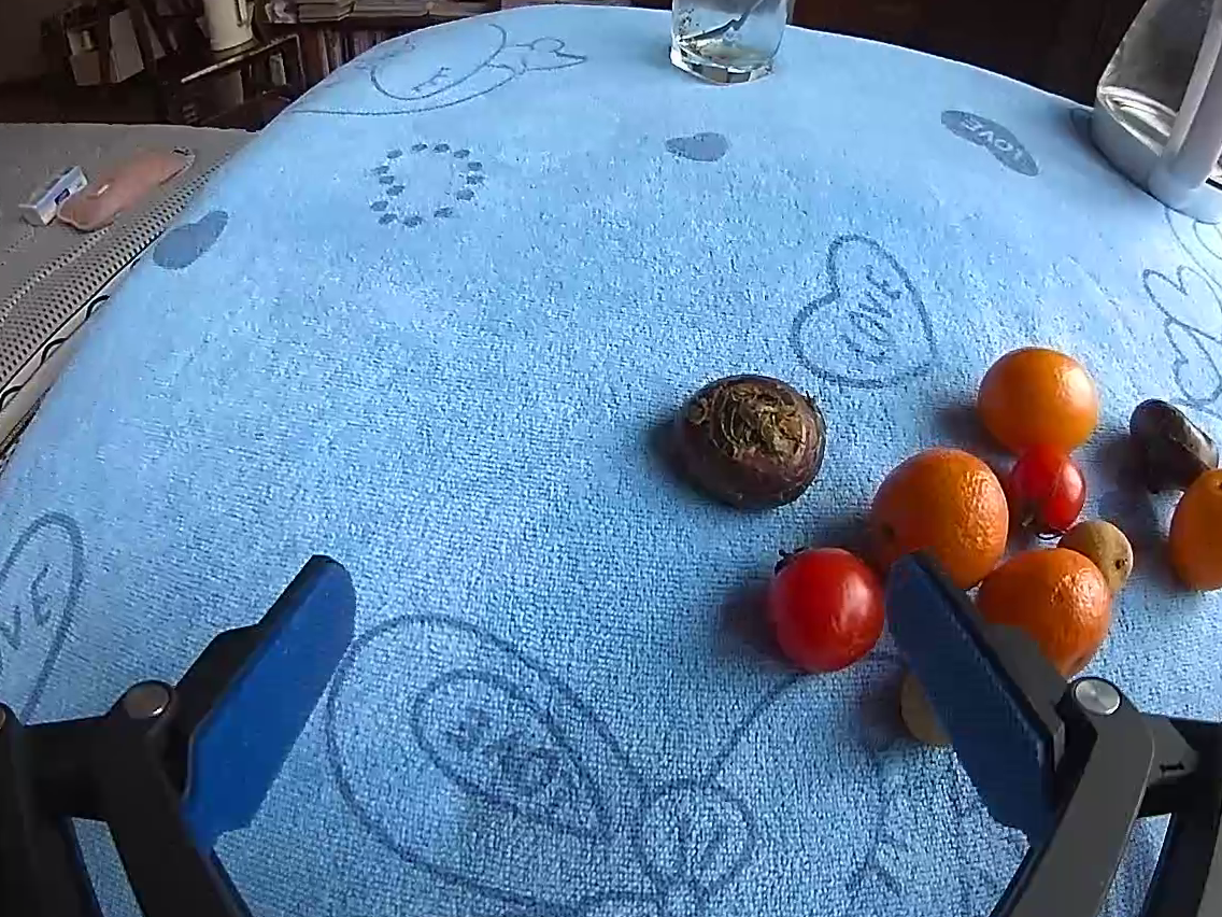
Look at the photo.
<question>Is it the dark round fruit or the red tomato that's farther from the camera?</question>
<answer>dark round fruit</answer>
<question>the dark round fruit how wide
[cm] Leave out the unit.</question>
<answer>4.2</answer>
